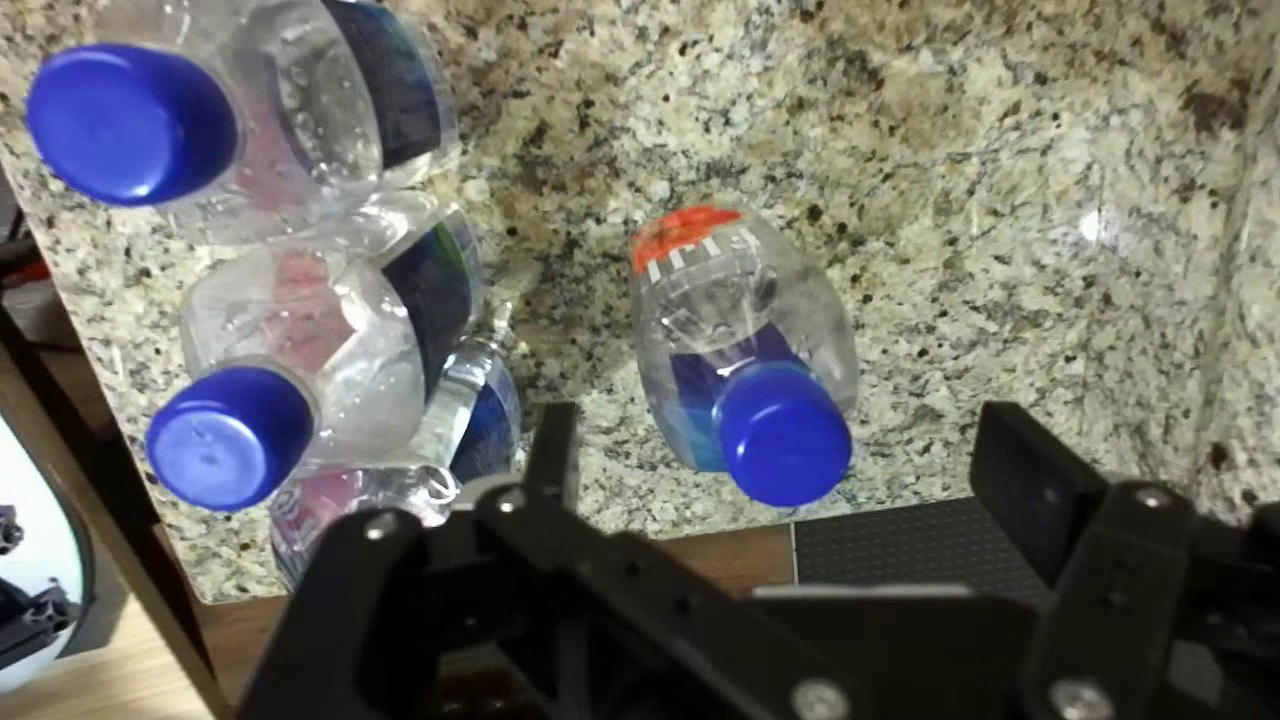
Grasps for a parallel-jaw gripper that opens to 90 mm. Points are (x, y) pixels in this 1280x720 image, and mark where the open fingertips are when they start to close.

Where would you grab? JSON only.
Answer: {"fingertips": [[656, 465], [876, 331]]}

